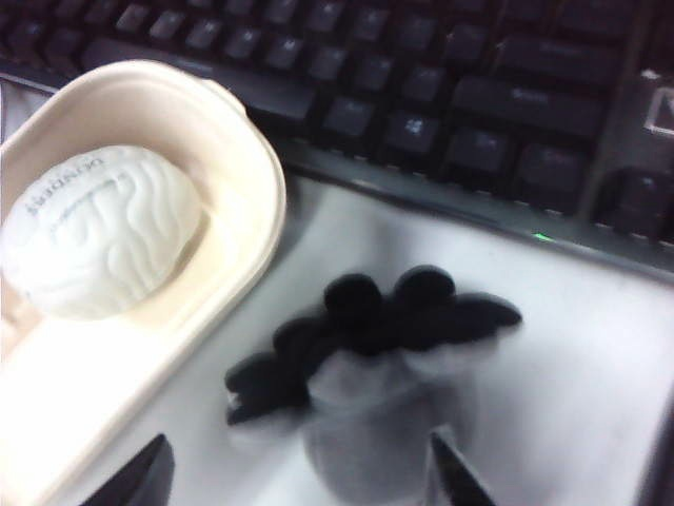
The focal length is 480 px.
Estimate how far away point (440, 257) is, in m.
0.190
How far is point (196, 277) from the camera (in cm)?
20.4
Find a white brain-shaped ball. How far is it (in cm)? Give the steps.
Position in the image: (101, 232)
Edges: (40, 311), (157, 154)
Size in the image = sqrt((157 - 40)**2 + (311 - 154)**2) = 196 px
True size ~ 7.1 cm
Depth = focal length * true size / size in the image = 480 * 7.1 / 196 = 17.4 cm
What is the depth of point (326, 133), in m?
0.177
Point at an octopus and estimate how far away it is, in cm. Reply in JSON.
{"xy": [370, 358], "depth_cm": 10.7}
